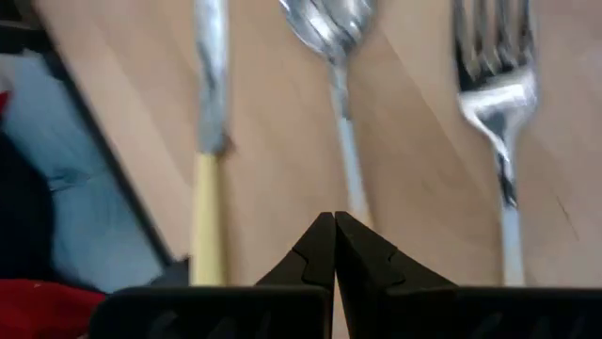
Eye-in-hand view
| distance pixel column 147, row 177 to pixel column 372, row 157 (centimetres) | 14 |
| farther from lens, pixel column 282, row 228 or pixel column 541, row 36 | pixel column 282, row 228 |
| measured depth of pixel column 14, row 291 (centimetres) | 49 |
| front-most of pixel column 270, row 229, pixel column 372, row 157 | pixel column 372, row 157 |
